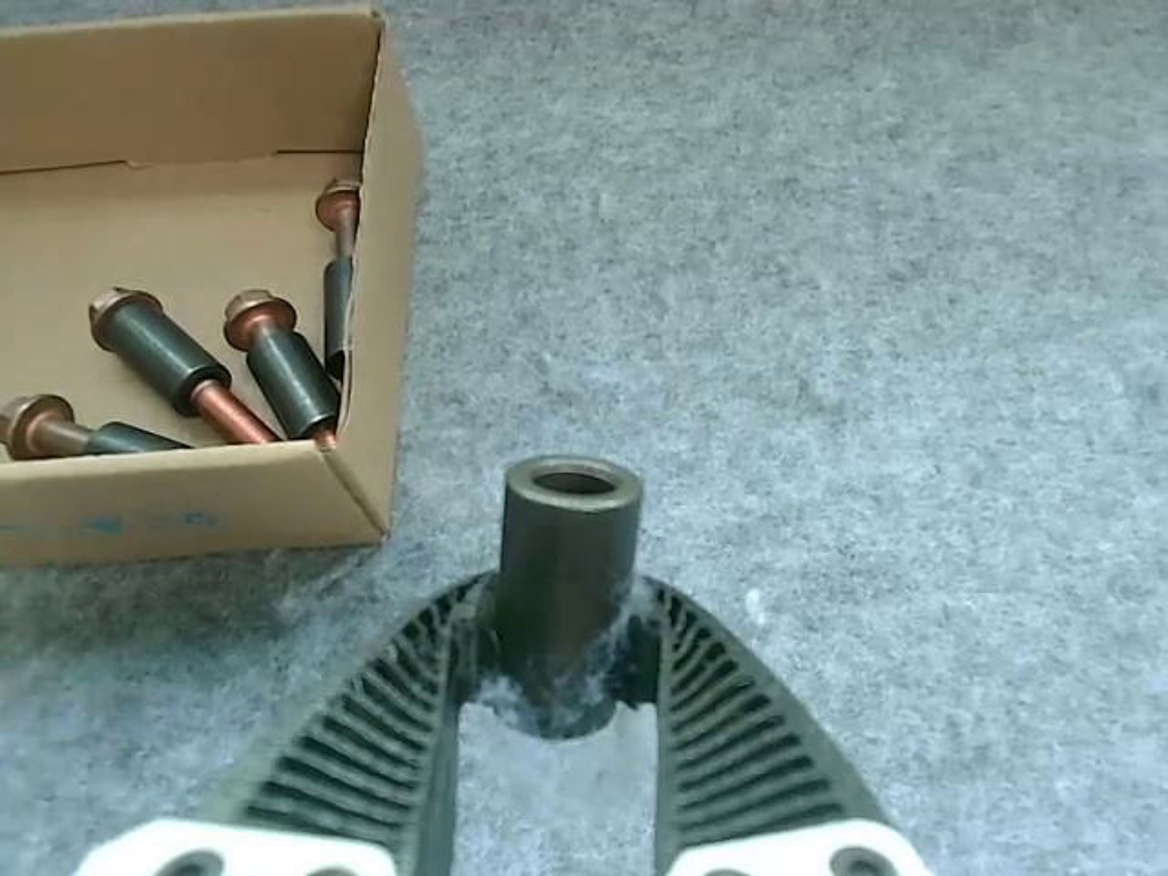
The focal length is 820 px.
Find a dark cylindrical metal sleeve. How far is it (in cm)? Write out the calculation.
Position in the image: (302, 396)
Edge pixels: (267, 398), (320, 368)
Apparent size = √((320 - 267)² + (398 - 368)²) = 61 px
Physical size ≈ 1.6 cm
Depth = focal length × physical size / apparent size = 820 × 1.6 / 61 = 21.5 cm
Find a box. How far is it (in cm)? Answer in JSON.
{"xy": [172, 146], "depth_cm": 28.1}
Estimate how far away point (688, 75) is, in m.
0.301
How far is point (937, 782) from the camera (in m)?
0.186
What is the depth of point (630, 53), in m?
0.308
